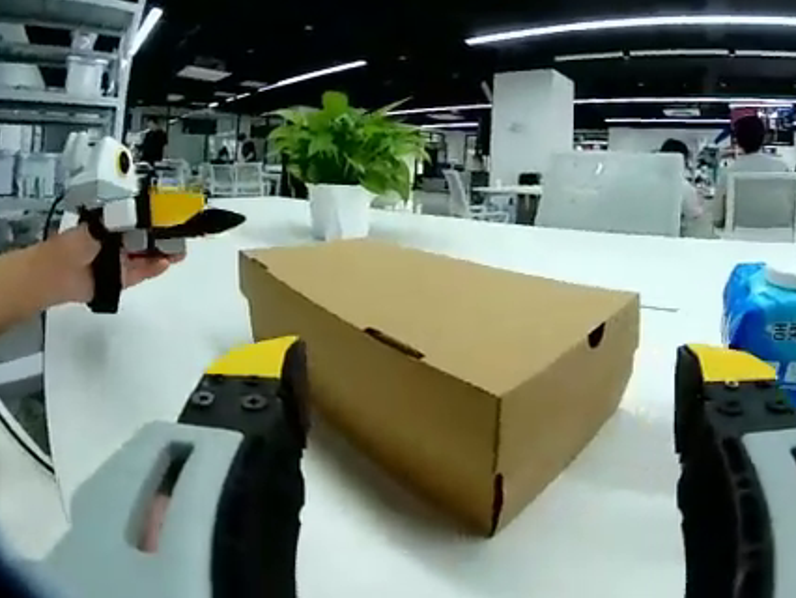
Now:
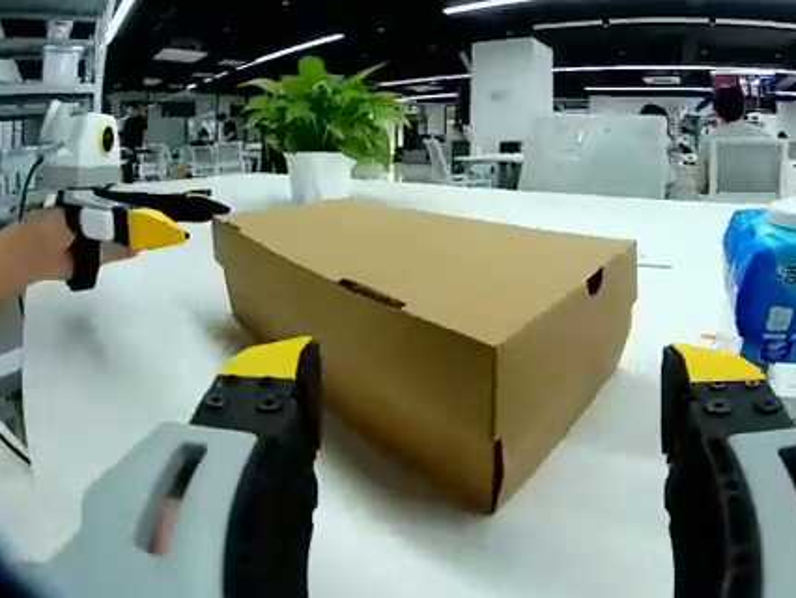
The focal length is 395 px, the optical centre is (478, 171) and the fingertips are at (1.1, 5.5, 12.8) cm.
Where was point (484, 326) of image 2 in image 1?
[491, 375]
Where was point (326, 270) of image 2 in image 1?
[351, 316]
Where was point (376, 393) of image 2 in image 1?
[389, 426]
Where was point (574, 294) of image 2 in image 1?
[576, 347]
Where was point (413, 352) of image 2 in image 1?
[425, 394]
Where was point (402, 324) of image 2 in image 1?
[418, 370]
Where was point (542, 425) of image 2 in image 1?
[542, 458]
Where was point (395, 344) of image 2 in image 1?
[408, 385]
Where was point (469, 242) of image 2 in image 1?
[483, 290]
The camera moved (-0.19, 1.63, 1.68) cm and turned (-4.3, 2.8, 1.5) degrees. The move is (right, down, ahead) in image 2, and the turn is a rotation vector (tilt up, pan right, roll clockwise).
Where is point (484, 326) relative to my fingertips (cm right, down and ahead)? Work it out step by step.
Same point in image 1: (491, 375)
Lens distortion: too large to triangulate
Depth ≈ 12.3 cm
Right of the camera ≈ 0.2 cm
Down from the camera ≈ 5.1 cm
Offset = (right, down, depth) − fingertips = (0.2, 5.1, 12.3) − (1.1, 5.5, 12.8) = (-0.9, -0.4, -0.5) cm
Between the fingers? yes
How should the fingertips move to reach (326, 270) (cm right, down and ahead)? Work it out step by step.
Same point in image 1: (351, 316)
Lens distortion: too large to triangulate
Depth ≈ 17.5 cm
Right of the camera ≈ -7.3 cm
Down from the camera ≈ 4.7 cm
Offset = (right, down, depth) − fingertips = (-7.3, 4.7, 17.5) − (1.1, 5.5, 12.8) = (-8.4, -0.8, 4.7) cm
Between the fingers? no
